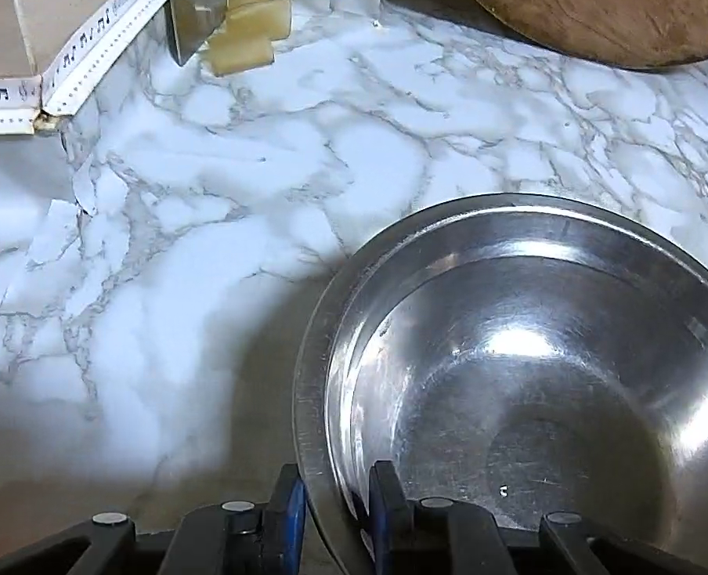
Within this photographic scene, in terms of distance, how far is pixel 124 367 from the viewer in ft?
0.78

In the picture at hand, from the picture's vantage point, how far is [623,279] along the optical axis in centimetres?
21.7

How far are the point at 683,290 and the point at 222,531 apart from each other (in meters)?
0.20

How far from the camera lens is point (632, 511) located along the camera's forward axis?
0.19 metres

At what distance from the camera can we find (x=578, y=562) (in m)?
0.08

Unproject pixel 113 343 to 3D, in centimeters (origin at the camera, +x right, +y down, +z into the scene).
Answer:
(-10.6, 2.3, 24.3)

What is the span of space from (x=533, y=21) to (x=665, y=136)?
14.1 cm

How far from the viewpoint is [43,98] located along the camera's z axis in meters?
0.25

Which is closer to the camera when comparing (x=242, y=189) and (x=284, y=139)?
(x=242, y=189)

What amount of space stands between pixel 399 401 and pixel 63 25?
0.25 meters

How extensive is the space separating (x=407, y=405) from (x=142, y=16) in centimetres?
28.6

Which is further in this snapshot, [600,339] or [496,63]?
[496,63]

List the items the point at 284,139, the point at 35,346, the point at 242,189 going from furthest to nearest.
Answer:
the point at 284,139, the point at 242,189, the point at 35,346

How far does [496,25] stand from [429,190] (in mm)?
250

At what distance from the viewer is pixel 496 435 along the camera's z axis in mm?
203

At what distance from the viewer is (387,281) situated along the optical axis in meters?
0.19

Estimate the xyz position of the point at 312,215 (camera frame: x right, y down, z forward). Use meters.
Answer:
(-0.021, -0.037, 0.302)

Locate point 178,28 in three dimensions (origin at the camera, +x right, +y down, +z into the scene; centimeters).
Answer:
(-11.7, -17.8, 36.1)

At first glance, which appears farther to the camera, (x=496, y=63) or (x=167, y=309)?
(x=496, y=63)

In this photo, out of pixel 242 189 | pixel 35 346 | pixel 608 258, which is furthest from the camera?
pixel 242 189

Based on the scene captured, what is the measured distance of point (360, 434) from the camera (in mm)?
173

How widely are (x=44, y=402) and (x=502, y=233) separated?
0.648 feet

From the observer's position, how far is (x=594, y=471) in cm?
20.0
